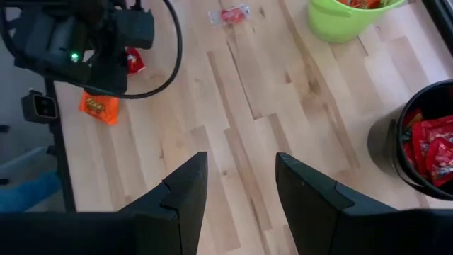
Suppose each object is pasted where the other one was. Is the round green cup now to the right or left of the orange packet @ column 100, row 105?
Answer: left
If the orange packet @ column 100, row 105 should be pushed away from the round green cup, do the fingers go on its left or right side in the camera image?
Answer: right
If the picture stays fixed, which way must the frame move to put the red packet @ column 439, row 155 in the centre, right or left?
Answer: right
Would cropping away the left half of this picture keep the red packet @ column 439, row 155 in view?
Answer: yes
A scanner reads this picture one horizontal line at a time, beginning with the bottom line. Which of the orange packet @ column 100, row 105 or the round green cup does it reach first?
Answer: the orange packet
